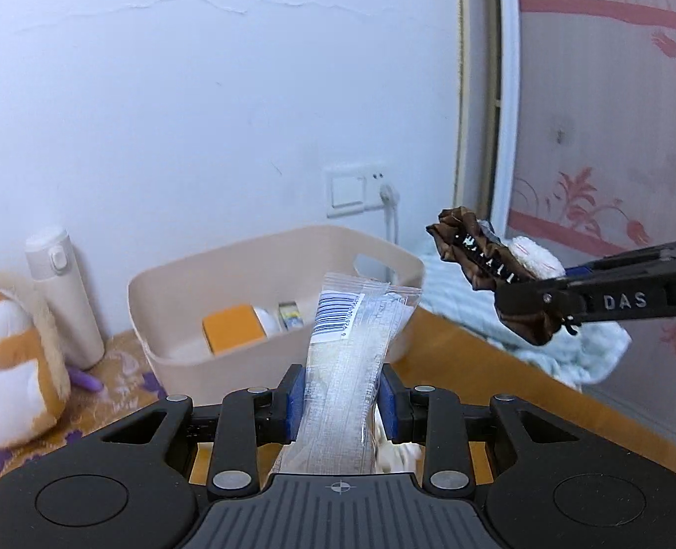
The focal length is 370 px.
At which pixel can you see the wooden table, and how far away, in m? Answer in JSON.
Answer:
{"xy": [516, 371], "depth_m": 0.398}

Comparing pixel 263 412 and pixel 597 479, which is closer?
pixel 597 479

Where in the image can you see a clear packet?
(342, 357)

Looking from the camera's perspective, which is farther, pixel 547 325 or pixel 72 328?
pixel 72 328

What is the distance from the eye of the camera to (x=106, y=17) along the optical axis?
31.0cm

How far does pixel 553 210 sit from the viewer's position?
2.304 feet

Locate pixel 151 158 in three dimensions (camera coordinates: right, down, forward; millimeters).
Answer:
(-247, -155, 429)

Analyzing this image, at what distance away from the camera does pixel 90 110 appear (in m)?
0.351

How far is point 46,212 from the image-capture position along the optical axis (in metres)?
0.355

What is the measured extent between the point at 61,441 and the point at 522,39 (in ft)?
3.408

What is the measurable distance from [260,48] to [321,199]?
27.8cm

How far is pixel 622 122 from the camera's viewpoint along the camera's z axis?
0.513m

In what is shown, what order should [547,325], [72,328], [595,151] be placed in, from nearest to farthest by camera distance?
[547,325], [72,328], [595,151]

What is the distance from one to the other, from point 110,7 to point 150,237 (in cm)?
33.0

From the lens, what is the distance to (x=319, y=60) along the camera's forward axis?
20.71 inches

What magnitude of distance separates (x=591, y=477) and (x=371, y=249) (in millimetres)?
424

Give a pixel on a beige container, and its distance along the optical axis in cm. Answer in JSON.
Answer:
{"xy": [392, 267], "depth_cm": 44.1}

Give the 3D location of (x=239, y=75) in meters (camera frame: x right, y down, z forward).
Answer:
(-0.141, -0.285, 0.460)

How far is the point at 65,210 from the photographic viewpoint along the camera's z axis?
37.3 centimetres

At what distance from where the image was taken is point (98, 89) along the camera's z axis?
34.7 centimetres
